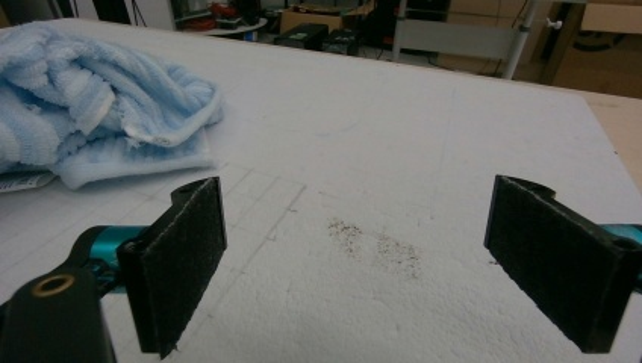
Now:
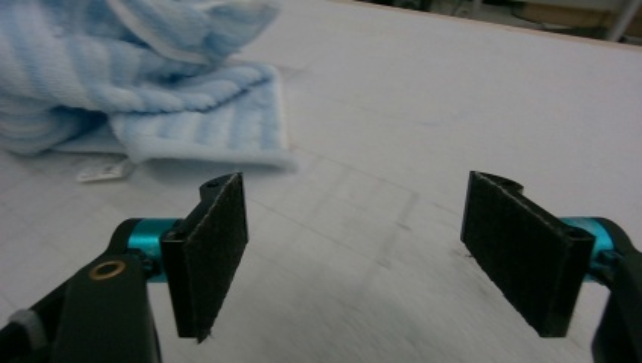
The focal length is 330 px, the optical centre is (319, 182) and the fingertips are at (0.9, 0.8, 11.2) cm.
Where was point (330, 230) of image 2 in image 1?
[228, 217]
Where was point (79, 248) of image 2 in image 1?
out of view
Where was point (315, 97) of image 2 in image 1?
[230, 118]
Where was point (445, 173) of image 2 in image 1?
[331, 169]
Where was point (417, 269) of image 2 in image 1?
[298, 240]
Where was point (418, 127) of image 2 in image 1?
[314, 138]
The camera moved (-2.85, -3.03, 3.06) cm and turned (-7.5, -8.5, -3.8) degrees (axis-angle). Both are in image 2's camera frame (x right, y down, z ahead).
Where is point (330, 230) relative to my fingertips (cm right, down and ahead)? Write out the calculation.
Match in image 1: (228, 217)
Lens distortion: small
Corrected for the turn = (228, 217) rotated by (7.5, 8.5, 3.8) degrees = (279, 169)
Disparity in y = 169 - 230 = -61 px
Pixels from centre = 169 - 182 = -13 px
Depth = (focal length × move down - pixels from centre × move ahead) / disparity = (330 × (-3.03) - (-13) × 3.06) / (-61) = (-999.9 - (-39.78)) / (-61) = -960.12 / (-61) = 15.7 cm
Right of the camera = (x - centre x) × depth / focal length = (330 - 319) × 15.7 / 330 = 0.5 cm
Down from the camera = (y - centre y) × depth / focal length = (230 - 182) × 15.7 / 330 = 2.3 cm
From the fingertips = (right, down, depth) - fingertips = (0.5, 2.3, 15.7) - (0.9, 0.8, 11.2) = (-0.4, 1.5, 4.5) cm
If I closed now, would that point be between the fingertips? no
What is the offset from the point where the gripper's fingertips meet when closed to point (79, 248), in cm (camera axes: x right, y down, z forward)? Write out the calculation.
Match in image 1: out of view, so can't triangulate
Depth ≈ 15.1 cm
Right of the camera = (x - centre x) × depth / focal length = (79 - 319) × 15.1 / 330 = -11.0 cm
Down from the camera = (y - centre y) × depth / focal length = (248 - 182) × 15.1 / 330 = 3.0 cm
From the fingertips = (right, down, depth) - fingertips = (-11.0, 3.0, 15.1) - (0.9, 0.8, 11.2) = (-11.9, 2.2, 3.9) cm
If I closed now, would that point be between the fingertips? no
